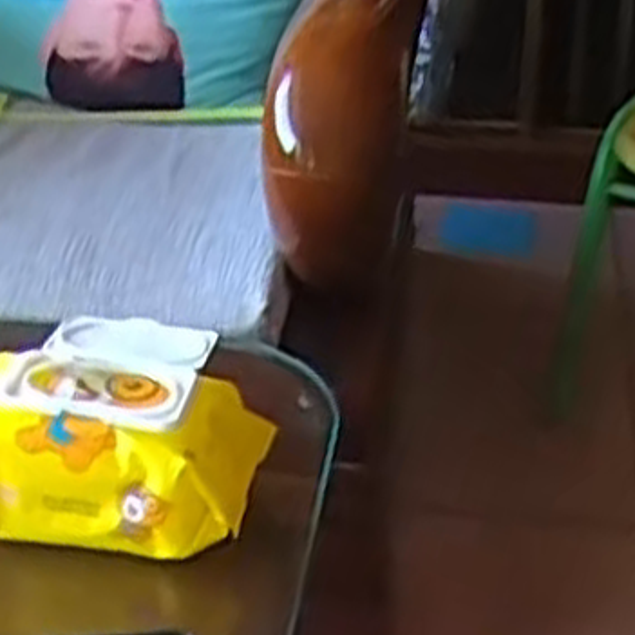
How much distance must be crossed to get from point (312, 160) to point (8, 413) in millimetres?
437

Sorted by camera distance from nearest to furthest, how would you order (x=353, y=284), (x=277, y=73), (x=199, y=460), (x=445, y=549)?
(x=199, y=460) < (x=277, y=73) < (x=353, y=284) < (x=445, y=549)

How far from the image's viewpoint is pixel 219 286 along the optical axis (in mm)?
1050

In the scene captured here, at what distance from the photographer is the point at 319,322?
1.15m

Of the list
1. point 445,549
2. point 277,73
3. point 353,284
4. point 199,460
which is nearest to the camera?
point 199,460

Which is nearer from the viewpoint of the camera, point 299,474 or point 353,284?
point 299,474

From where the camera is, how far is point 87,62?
1378 mm

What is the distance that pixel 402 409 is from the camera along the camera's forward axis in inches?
51.49

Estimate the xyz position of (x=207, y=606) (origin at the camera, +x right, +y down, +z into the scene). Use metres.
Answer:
(-0.055, 0.144, 0.658)

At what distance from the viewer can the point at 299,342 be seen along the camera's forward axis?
114.5 centimetres

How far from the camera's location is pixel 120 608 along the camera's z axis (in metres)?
0.68

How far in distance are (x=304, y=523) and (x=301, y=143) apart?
0.41 m

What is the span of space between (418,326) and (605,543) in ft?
0.95

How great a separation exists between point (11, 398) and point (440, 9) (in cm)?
123.6

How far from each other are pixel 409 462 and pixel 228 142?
0.36m

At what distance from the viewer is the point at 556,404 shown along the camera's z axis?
1384mm

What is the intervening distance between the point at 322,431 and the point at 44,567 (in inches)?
6.84

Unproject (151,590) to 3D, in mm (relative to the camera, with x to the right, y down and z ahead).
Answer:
(-84, 138, 664)

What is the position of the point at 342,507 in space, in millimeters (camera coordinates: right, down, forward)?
(21, 162, 1130)

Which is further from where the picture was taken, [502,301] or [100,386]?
[502,301]

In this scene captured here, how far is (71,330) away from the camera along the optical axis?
0.72 meters

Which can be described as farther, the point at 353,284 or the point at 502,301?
the point at 502,301

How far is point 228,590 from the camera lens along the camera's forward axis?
0.65 meters
